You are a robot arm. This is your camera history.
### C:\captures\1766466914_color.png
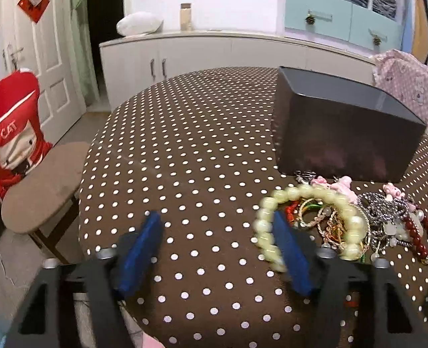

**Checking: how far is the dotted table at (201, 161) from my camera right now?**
Its depth is about 17.0 cm.

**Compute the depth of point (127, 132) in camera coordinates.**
I'd estimate 20.8 cm.

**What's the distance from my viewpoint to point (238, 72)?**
Roughly 40.1 cm from the viewpoint.

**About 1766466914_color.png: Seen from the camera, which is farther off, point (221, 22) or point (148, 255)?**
Point (221, 22) is the farther one.

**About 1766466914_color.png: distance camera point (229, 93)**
Close to 29.2 cm.

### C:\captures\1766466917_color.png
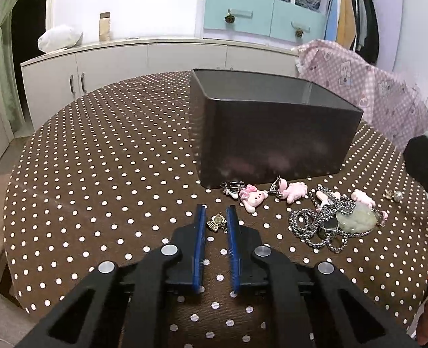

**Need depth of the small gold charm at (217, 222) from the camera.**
12.6 cm, roughly.

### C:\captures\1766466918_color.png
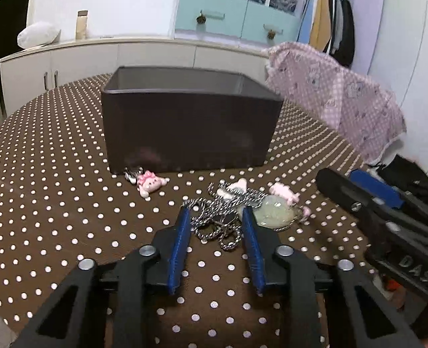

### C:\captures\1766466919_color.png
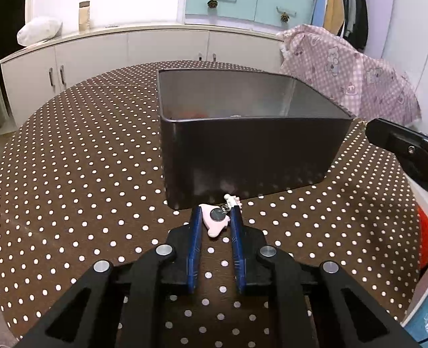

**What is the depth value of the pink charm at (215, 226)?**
The camera is 12.4 cm from the pink charm at (215, 226).

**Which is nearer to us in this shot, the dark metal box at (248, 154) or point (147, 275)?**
That's point (147, 275).

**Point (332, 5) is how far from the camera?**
I'd estimate 72.3 cm.

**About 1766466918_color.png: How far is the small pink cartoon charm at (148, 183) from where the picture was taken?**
That's 14.0 cm.

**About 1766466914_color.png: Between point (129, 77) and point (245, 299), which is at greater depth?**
The more distant is point (129, 77).

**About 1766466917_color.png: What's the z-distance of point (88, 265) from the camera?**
I'd say 9.1 cm.

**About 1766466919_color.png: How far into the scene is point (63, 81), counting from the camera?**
I'd say 71.7 cm.

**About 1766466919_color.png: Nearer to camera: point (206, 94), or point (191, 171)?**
Point (191, 171) is in front.

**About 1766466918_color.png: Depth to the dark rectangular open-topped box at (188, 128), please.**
Approximately 14.5 cm.

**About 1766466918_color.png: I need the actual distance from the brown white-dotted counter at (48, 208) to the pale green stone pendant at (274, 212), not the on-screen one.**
My estimate is 16.2 cm.

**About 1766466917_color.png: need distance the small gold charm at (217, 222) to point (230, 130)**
Close to 5.7 cm.

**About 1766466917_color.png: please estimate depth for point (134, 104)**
It's roughly 26.6 cm from the lens.

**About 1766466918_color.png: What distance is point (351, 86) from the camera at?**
Close to 66.1 cm.

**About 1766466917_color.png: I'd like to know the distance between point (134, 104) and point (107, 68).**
Somewhere around 75.9 cm.

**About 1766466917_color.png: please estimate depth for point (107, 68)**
78.6 cm.

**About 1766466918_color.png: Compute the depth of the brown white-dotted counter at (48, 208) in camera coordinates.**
Approximately 11.0 cm.

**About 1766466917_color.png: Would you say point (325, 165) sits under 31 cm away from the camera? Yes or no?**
Yes

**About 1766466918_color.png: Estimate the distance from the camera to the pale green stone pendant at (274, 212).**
Depth: 13.9 cm.

